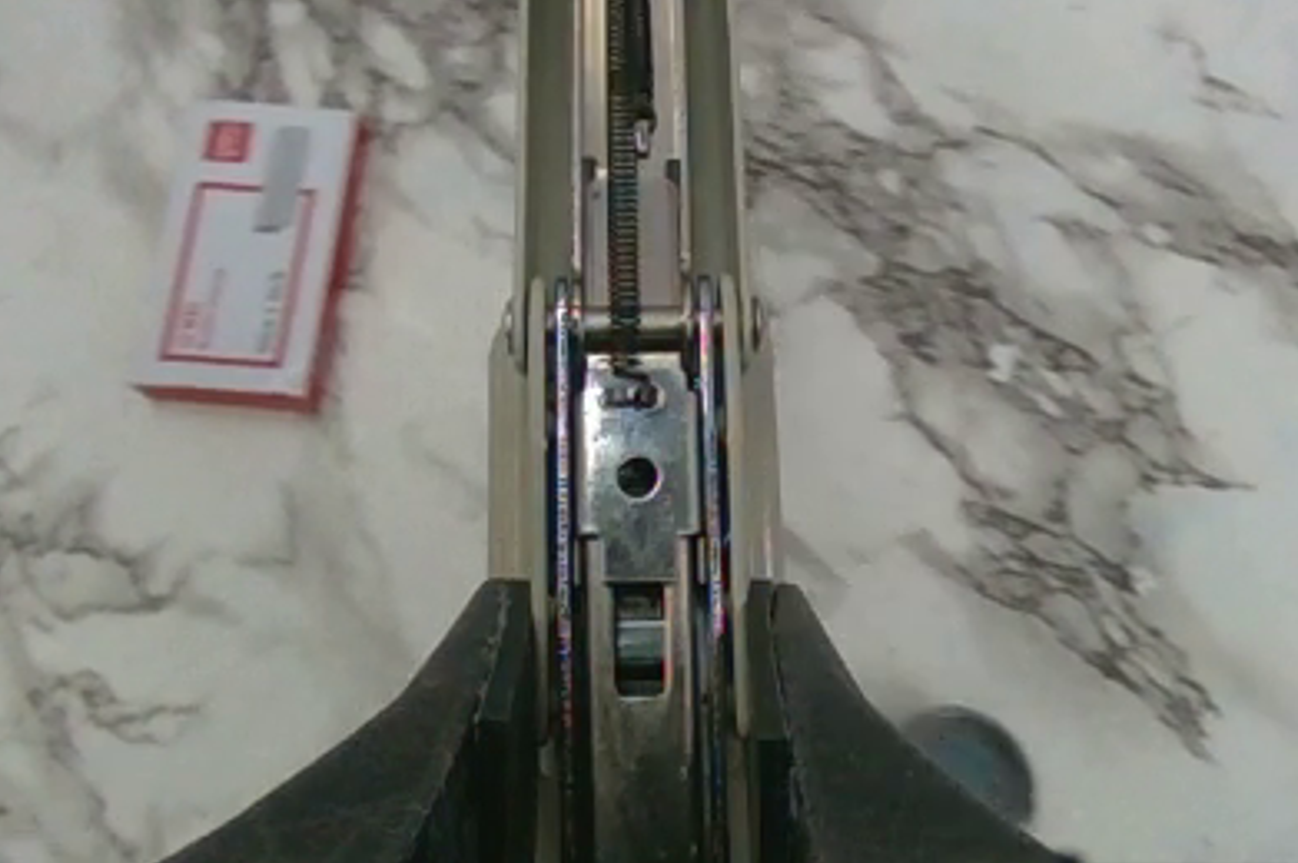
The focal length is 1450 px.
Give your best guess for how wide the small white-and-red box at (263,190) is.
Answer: 4.1cm
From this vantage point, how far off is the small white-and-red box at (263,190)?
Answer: 31.9cm
